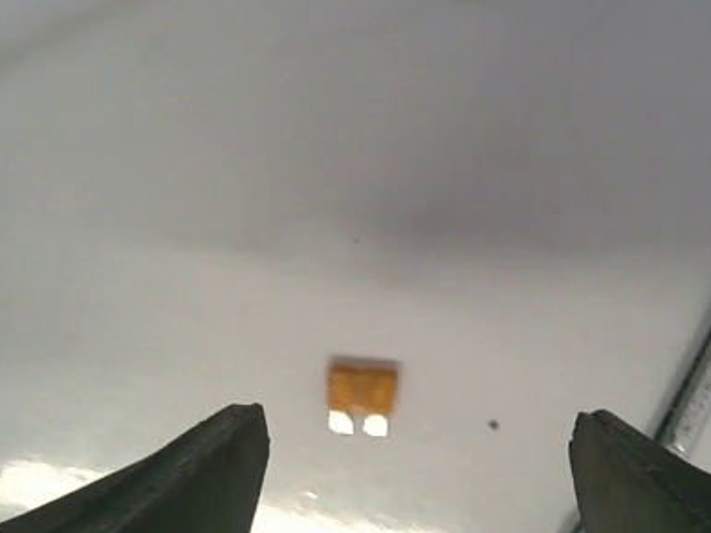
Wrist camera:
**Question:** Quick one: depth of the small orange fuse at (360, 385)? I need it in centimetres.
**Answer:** About 19.8 centimetres

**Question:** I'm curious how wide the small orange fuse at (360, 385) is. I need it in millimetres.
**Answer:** About 19 millimetres

